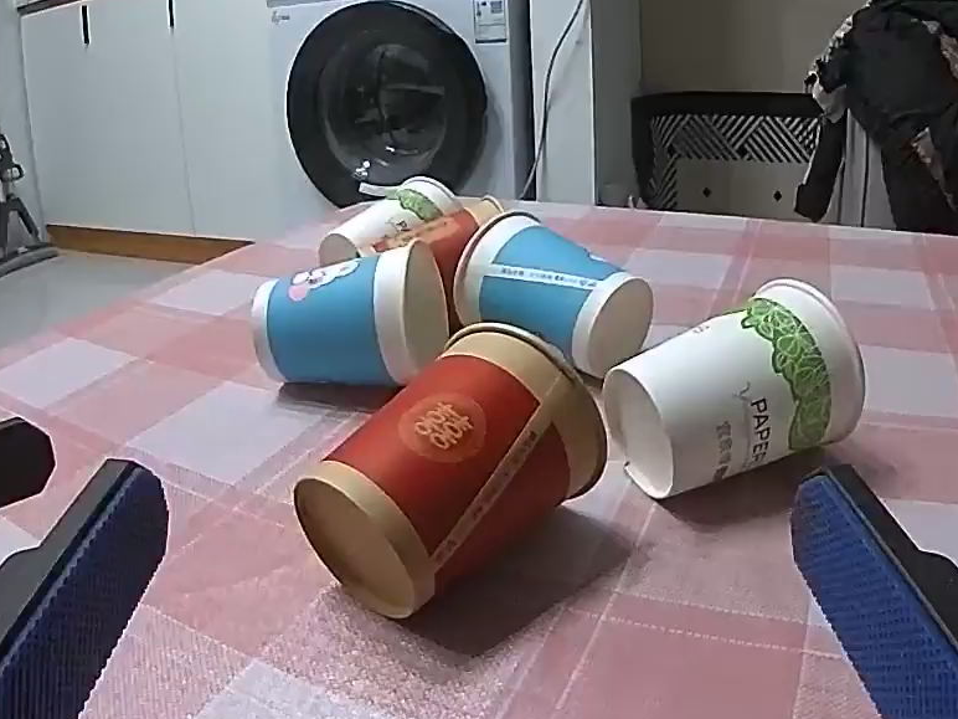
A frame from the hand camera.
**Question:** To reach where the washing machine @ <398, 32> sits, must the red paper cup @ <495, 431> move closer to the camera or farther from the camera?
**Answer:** farther

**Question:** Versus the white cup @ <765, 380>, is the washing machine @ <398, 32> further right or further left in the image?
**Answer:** left

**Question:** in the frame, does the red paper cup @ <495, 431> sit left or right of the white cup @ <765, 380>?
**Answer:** left

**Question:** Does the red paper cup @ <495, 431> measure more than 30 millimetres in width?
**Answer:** yes

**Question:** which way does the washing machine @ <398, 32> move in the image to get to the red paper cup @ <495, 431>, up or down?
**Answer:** down

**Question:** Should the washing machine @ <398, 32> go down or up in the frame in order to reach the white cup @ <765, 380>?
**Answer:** down

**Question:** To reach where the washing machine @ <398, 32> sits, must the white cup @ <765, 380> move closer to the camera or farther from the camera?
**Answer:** farther

